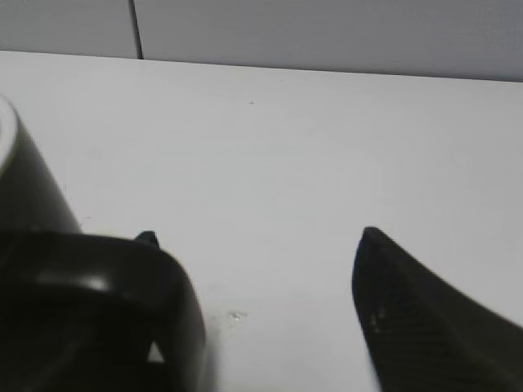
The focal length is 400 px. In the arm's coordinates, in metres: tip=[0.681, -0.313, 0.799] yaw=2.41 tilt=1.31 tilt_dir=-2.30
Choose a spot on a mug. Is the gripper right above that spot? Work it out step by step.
Mug: at (29, 192)
Where the gripper would land: (260, 329)
Gap right in the picture ≈ -0.043 m
Gap up in the picture ≈ -0.020 m, after correcting for the viewing angle (in raw pixels, the point is above the landing spot)
Picture right, in the arm's axes = (cos(yaw), sin(yaw)) = (cos(2.41), sin(2.41)) = (-0.744, 0.668)
Picture up, in the arm's axes = (-sin(yaw), cos(yaw)) = (-0.668, -0.744)
Move = gap right × picture right + gap up × picture up = -0.043 × (-0.744, 0.668) + (-0.020) × (-0.668, -0.744) = (0.045, -0.014) m
Target = tip + move = (0.681, -0.313) + (0.045, -0.014) = (0.726, -0.327) m
Length of the move = √(0.045² + (-0.014)²) = 0.047 m
Lined up (within 0.02 m)? 0.047 ≥ 0.02, so no
